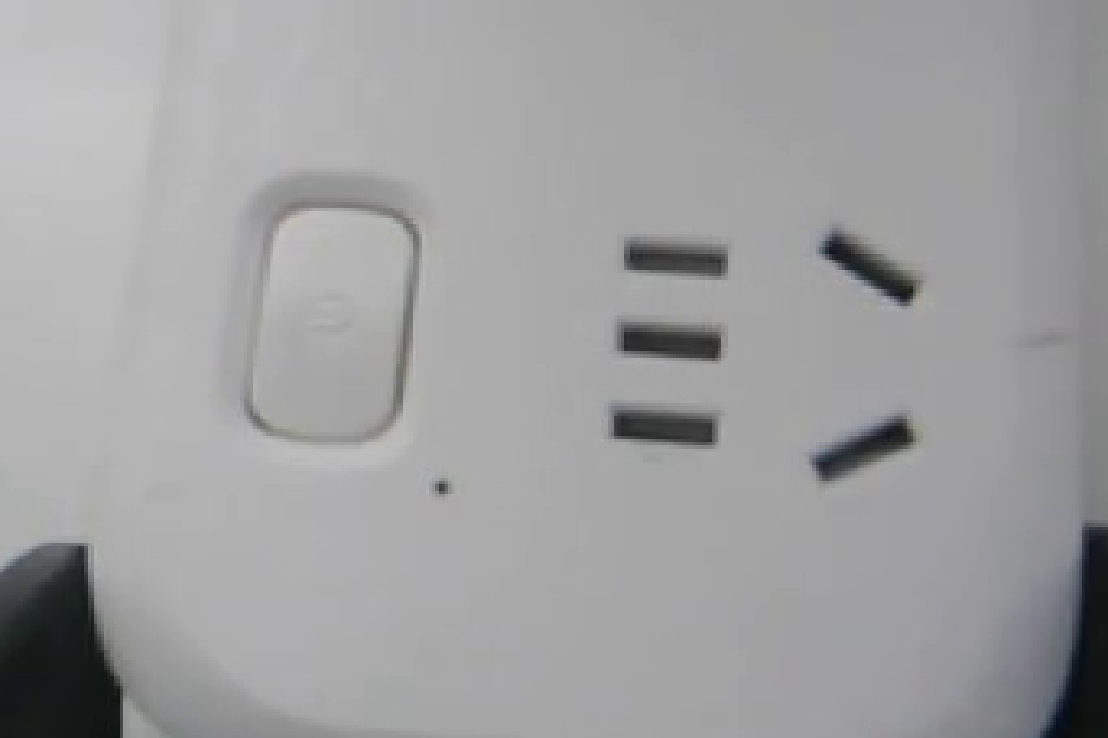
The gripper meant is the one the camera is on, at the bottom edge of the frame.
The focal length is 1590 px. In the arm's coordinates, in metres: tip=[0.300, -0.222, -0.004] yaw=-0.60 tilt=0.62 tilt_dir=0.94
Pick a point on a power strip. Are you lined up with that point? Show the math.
Power strip: at (596, 437)
Spot straight below the gripper: (588, 718)
Gap right in the image ≈ 0.000 m
Gap up in the image ≈ 0.017 m
Image right, in the arm's axes = (cos(yaw), sin(yaw)) = (cos(-0.60), sin(-0.60)) = (0.825, -0.565)
Image up, in the arm's axes = (-sin(yaw), cos(yaw)) = (0.565, 0.825)
Move = gap right × image right + gap up × image up = 0.000 × (0.825, -0.565) + 0.017 × (0.565, 0.825) = (0.010, 0.014) m
New position = tip + move = (0.300, -0.222) + (0.010, 0.014) = (0.310, -0.208) m
Length of the move = √(0.010² + 0.014²) = 0.017 m
Lined up (within 0.02 m)? 0.017 < 0.02, so yes
